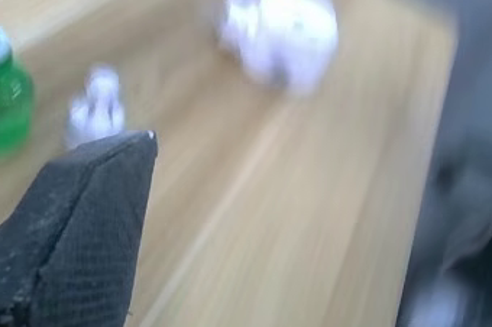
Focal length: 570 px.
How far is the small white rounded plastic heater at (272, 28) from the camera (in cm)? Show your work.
Real size ≈ 8.0 cm
Edges: (223, 12), (336, 49)
Size in pixels = √((336 − 223)² + (49 − 12)²) = 119 px
Distance from the camera = focal length × real size ÷ size in pixels = 570 × 8.0 ÷ 119 = 38.3 cm
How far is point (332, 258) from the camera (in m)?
0.291
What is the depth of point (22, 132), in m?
0.260
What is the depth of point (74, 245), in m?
0.068
